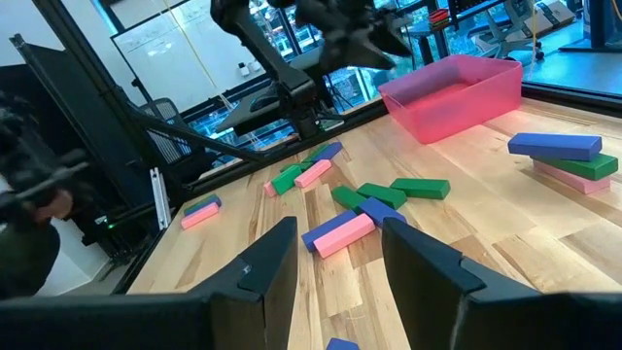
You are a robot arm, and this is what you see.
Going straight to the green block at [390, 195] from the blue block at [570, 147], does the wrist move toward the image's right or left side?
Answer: Left
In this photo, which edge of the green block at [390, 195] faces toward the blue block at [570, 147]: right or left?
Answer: Right
